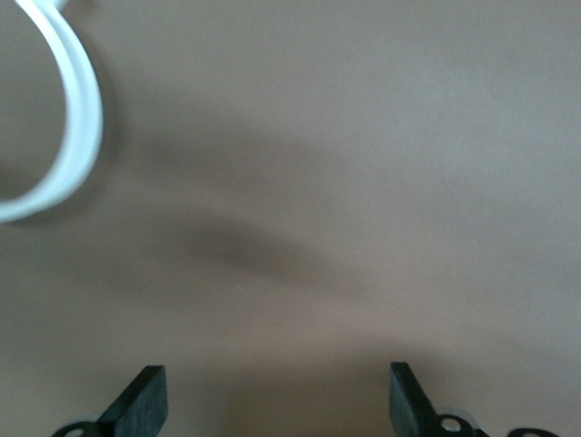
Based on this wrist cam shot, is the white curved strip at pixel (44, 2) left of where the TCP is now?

yes

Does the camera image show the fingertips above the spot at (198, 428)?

yes

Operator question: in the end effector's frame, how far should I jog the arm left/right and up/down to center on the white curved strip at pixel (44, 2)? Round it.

left: 14 cm and up: 19 cm

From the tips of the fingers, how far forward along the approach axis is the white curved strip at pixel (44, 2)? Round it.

around 8 cm

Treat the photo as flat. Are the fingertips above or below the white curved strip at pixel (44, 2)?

below

